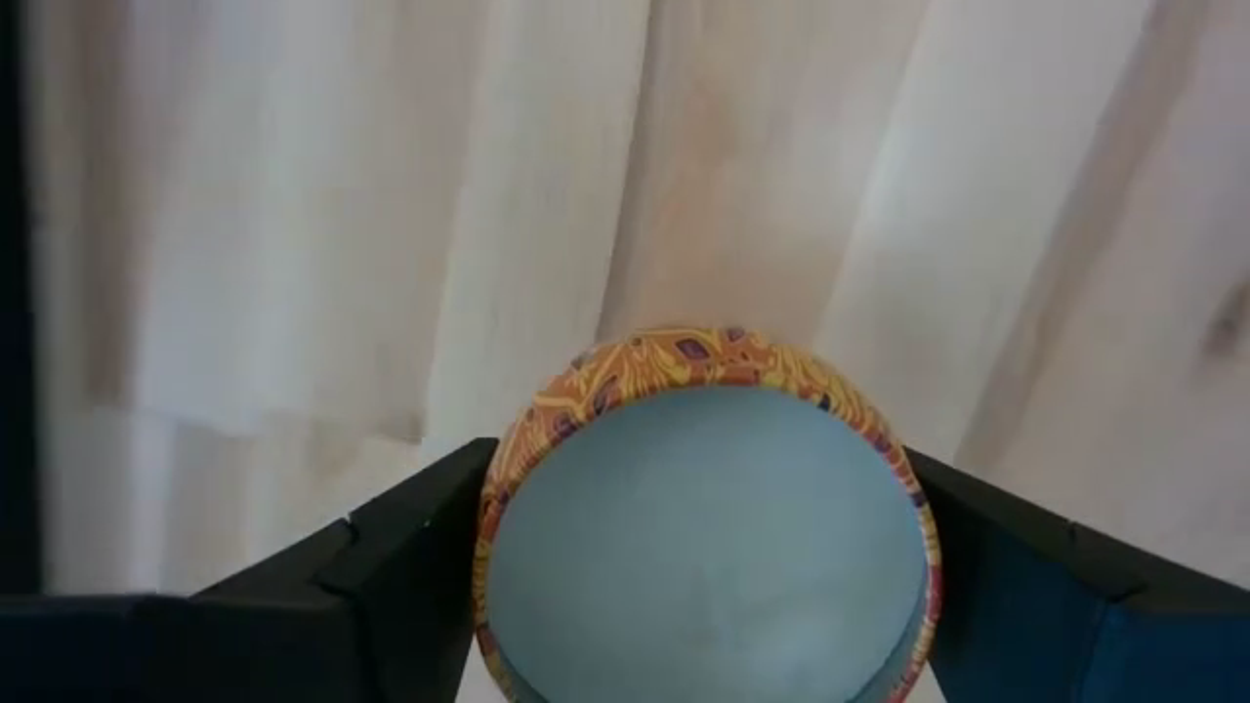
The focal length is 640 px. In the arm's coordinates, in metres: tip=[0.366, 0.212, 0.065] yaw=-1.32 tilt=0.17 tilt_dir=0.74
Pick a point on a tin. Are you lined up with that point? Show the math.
Tin: pixel (708, 526)
Going straight down, the gripper lands at: (689, 468)
Offset right in the image ≈ 0.002 m
Offset up in the image ≈ 0.001 m
Image right, in the arm's axes = (cos(yaw), sin(yaw)) = (cos(-1.32), sin(-1.32)) = (0.248, -0.969)
Image up, in the arm's axes = (-sin(yaw), cos(yaw)) = (0.969, 0.248)
Move = offset right × image right + offset up × image up = 0.002 × (0.248, -0.969) + 0.001 × (0.969, 0.248) = (0.001, -0.002) m
Target = tip + move = (0.366, 0.212) + (0.001, -0.002) = (0.367, 0.210) m
Length of the move = √(0.001² + (-0.002)²) = 0.002 m
Lined up (within 0.02 m)? 0.002 < 0.02, so yes
